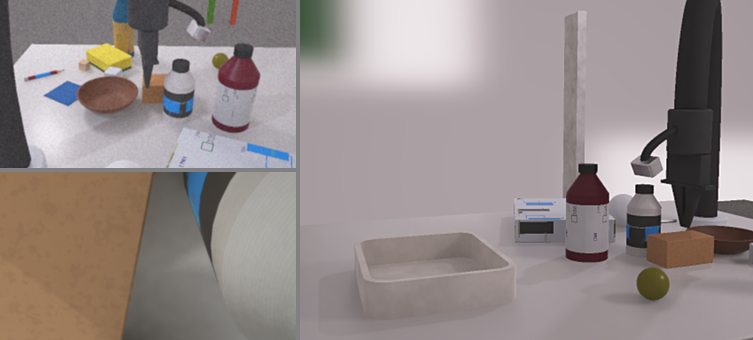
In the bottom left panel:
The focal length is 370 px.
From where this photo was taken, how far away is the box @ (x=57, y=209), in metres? It's about 0.101m away.
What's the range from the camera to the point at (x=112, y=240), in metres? Maybe 0.106m.
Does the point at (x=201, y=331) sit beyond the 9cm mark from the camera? Yes.
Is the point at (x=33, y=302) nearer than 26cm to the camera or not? Yes.
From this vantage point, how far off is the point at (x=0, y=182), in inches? 3.8in, roughly.
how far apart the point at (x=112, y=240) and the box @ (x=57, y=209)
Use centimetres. Somewhere around 1.8cm.
